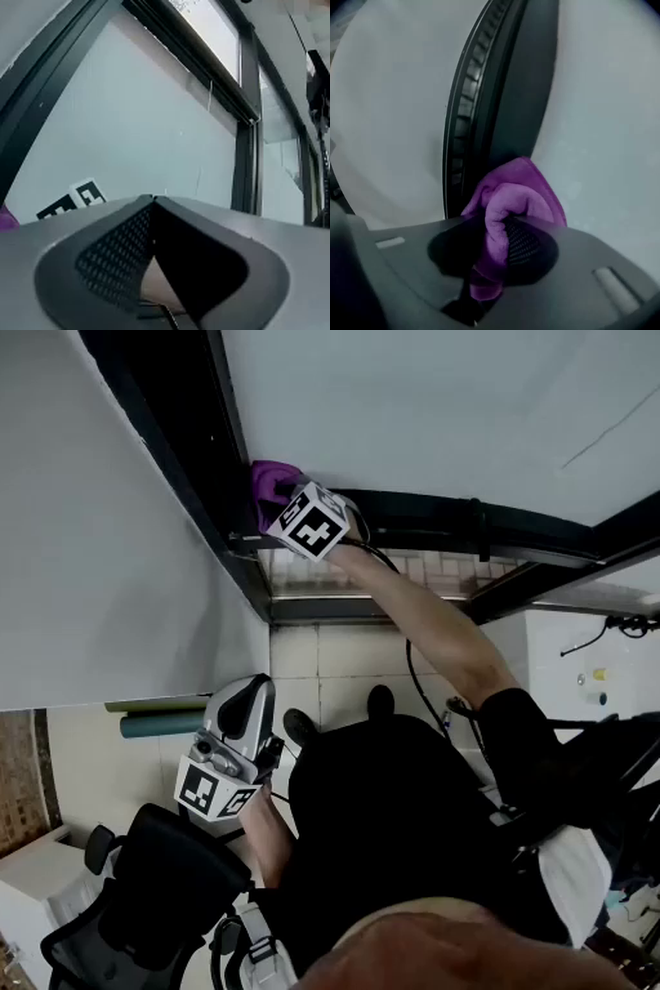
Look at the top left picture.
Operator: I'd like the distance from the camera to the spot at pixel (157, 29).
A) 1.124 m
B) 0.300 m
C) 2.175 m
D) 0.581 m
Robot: D
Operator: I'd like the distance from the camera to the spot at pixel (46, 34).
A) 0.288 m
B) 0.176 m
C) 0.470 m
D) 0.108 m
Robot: A
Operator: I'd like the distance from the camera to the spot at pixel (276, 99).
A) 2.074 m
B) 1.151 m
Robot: A
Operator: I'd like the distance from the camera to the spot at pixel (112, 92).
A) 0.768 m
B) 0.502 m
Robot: B
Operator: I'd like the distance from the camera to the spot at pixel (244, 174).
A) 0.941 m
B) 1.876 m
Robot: A
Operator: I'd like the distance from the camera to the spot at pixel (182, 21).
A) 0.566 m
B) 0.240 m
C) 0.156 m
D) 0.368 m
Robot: A
